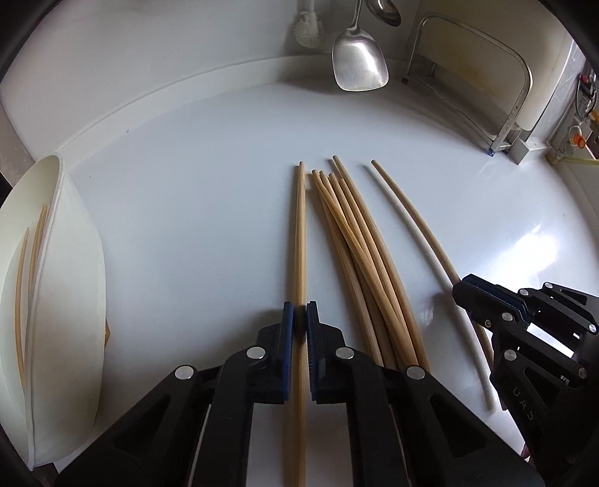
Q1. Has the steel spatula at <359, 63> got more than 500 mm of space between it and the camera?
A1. no

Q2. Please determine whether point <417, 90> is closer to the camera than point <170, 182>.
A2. no

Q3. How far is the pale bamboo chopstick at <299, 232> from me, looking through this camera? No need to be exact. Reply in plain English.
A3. Measured from the camera, the pale bamboo chopstick at <299, 232> is 150 mm away.

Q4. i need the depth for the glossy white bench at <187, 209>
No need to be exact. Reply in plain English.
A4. The glossy white bench at <187, 209> lies at roughly 163 mm from the camera.

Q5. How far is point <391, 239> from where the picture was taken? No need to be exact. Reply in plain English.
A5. The distance from the camera to point <391, 239> is 155 mm.

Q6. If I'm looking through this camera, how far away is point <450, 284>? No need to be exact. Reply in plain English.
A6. The z-distance from the camera to point <450, 284> is 140 mm.

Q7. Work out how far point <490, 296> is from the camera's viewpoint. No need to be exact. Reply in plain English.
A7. In camera coordinates, point <490, 296> has a depth of 95 mm.

